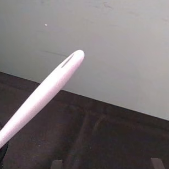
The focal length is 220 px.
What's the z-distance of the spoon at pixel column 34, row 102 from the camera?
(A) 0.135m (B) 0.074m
A

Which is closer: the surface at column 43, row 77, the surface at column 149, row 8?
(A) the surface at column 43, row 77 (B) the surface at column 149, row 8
B

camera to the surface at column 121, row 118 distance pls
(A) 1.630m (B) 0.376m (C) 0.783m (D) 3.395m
B

